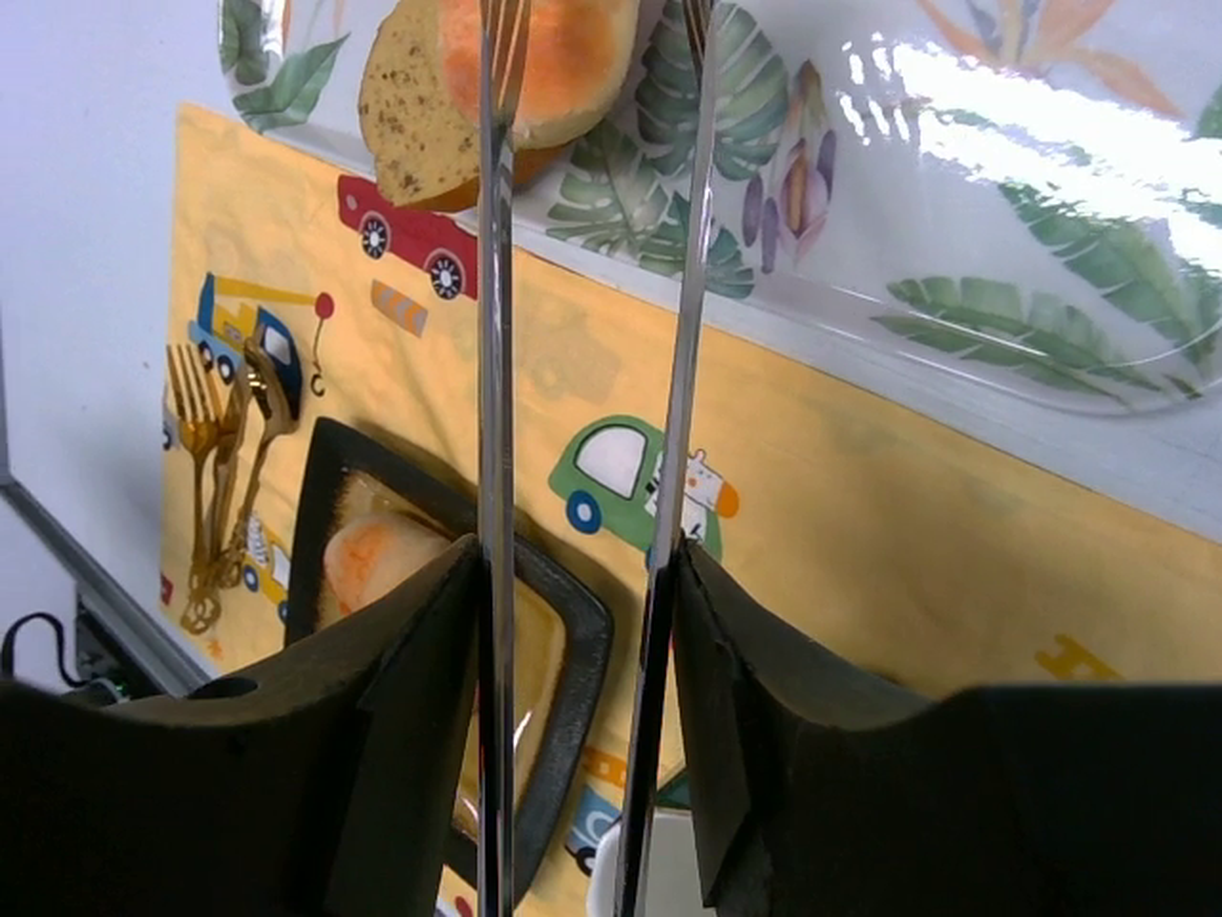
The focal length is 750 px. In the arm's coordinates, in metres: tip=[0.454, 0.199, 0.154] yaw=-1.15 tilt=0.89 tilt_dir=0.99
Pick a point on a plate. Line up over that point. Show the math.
Plate: at (974, 186)
Where the gripper would land: (808, 463)
Offset right in the image ≈ 0.047 m
Offset up in the image ≈ 0.086 m
Image right, in the arm's axes = (cos(yaw), sin(yaw)) = (cos(-1.15), sin(-1.15)) = (0.408, -0.913)
Image up, in the arm's axes = (-sin(yaw), cos(yaw)) = (0.913, 0.408)
Move = offset right × image right + offset up × image up = 0.047 × (0.408, -0.913) + 0.086 × (0.913, 0.408) = (0.098, -0.008) m
Goal = tip + move = (0.454, 0.199) + (0.098, -0.008) = (0.552, 0.191) m
Distance to move = √(0.098² + (-0.008)²) = 0.098 m
Lined up to begin with (within 0.02 m)? 0.098 ≥ 0.02, so no
